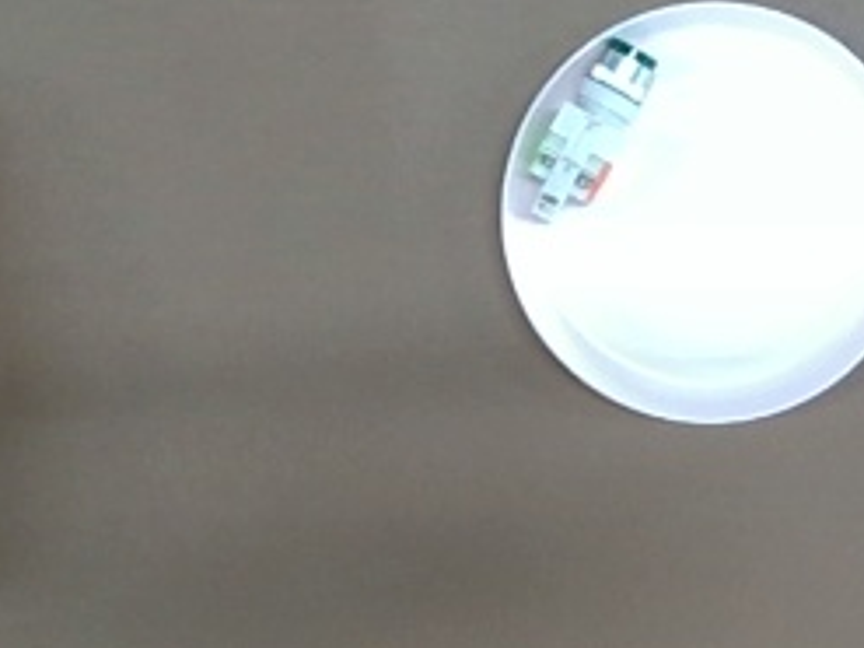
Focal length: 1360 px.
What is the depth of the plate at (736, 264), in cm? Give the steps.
Physical span ≈ 18.5 cm
Edges: (564, 361), (860, 64)
Span in the image = sqrt((860 - 564)^2 + (361 - 64)^2) = 419 px
Depth = focal length * physical span / span in the image = 1360 * 18.5 / 419 = 60.0 cm
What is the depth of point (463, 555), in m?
0.640
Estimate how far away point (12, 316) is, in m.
0.635
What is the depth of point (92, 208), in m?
0.626
